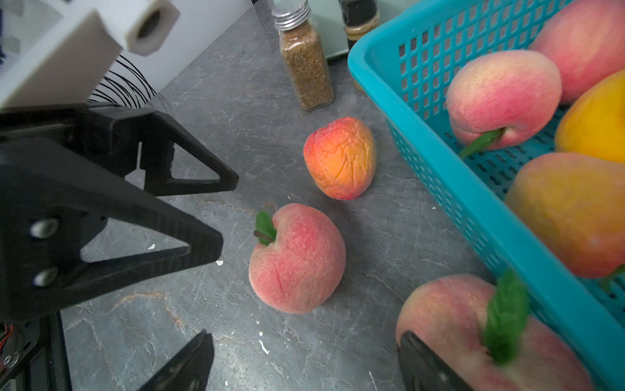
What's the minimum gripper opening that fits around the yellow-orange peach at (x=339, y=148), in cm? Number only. 6.3
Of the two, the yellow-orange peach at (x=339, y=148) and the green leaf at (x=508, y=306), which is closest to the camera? green leaf
